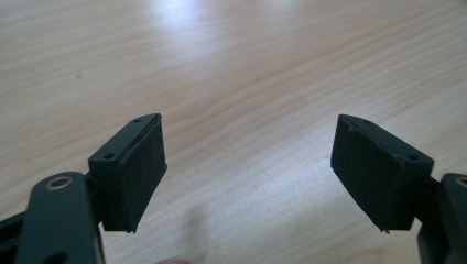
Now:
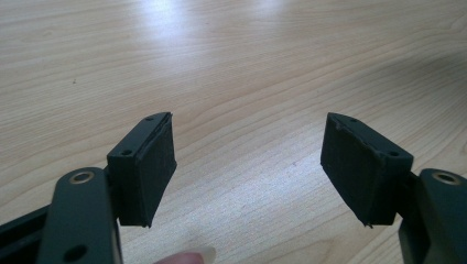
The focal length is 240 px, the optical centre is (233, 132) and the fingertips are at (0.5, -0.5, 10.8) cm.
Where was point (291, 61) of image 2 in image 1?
[315, 38]
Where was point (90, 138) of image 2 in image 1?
[95, 135]
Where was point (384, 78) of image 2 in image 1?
[431, 50]
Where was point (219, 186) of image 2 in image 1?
[239, 186]
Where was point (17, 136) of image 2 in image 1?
[20, 137]
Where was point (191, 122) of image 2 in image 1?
[204, 113]
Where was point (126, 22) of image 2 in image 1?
[132, 10]
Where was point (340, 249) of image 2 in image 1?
[393, 260]
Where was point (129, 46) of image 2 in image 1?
[136, 34]
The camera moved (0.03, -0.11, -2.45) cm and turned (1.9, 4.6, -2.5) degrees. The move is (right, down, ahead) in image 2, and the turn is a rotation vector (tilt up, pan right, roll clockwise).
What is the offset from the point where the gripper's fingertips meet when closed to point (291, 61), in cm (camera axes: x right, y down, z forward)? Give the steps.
Same point in image 1: (315, 38)
Lens distortion: small
Corrected for the turn = (315, 38) rotated by (-1.9, -4.6, 2.5) degrees = (297, 52)
Parallax in y = 52 - 61 = -9 px, too small to triangulate
Depth ≈ 24.7 cm
Right of the camera = (x - centre x) * depth / focal length = (291 - 233) * 24.7 / 240 = 6.0 cm
Down from the camera = (y - centre y) * depth / focal length = (61 - 132) * 24.7 / 240 = -7.3 cm
Offset = (right, down, depth) - fingertips = (6.0, -7.3, 24.7) - (0.5, -0.5, 10.8) = (5.5, -6.8, 13.9) cm
Would the fingertips close on that exact spot? no
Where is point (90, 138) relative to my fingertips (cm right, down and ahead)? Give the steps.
Same point in image 1: (95, 135)
Lens distortion: small
Corrected for the turn = (95, 135) rotated by (-1.9, -4.6, 2.5) degrees = (68, 137)
Parallax in x = 68 - 90 = -22 px
Pixels from centre = 68 - 233 = -165 px
Depth = (focal length * move right - pixels from centre * move ahead) / parallax = (240 * 0.03 - (-165) * (-2.45)) / (-22) = (7.2 - 404.25) / (-22) = -397.05 / (-22) = 18.0 cm
Right of the camera = (x - centre x) * depth / focal length = (90 - 233) * 18.0 / 240 = -10.7 cm
Down from the camera = (y - centre y) * depth / focal length = (138 - 132) * 18.0 / 240 = 0.5 cm
Offset = (right, down, depth) - fingertips = (-10.7, 0.5, 18.0) - (0.5, -0.5, 10.8) = (-11.2, 1.0, 7.2) cm
Would the fingertips close on that exact spot? no
